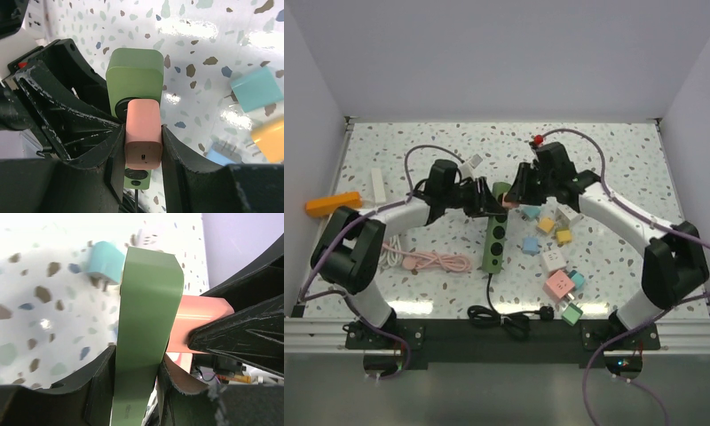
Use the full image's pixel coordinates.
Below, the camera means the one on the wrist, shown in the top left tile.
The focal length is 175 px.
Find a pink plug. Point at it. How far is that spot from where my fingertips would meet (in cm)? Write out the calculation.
Where the fingertips would meet: pixel (143, 130), depth ≈ 14.9 cm
Pink plug: pixel (143, 133), depth ≈ 12.3 cm
Forward = object depth - fingertip depth = 12.3 - 14.9 = -2.6 cm
Right of the fingertips ≈ 0.0 cm
Down from the fingertips ≈ -0.1 cm
Total distance = √(forward² + right² + down²) = √((-2.6)² + 0.0² + (-0.1)²) = 2.6 cm
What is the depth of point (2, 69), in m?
0.129
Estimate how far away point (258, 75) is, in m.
0.191
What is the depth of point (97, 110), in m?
0.161
